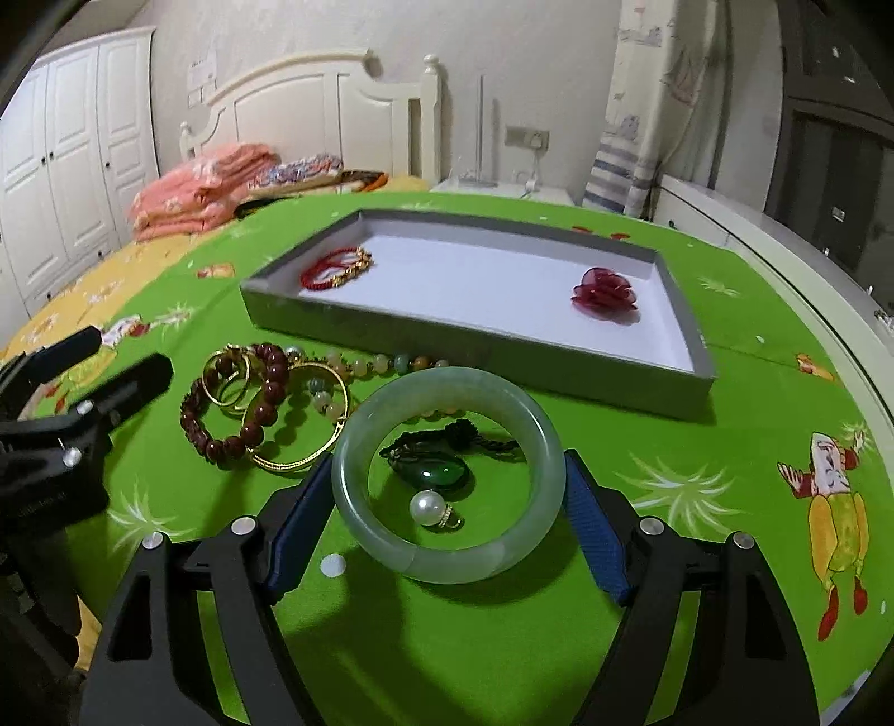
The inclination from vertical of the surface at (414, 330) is 1°.
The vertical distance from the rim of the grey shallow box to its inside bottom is 1.2 inches.
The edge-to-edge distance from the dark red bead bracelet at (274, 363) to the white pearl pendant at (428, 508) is 2.9 inches.
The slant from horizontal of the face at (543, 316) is 1°.
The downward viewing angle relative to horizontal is 42°.
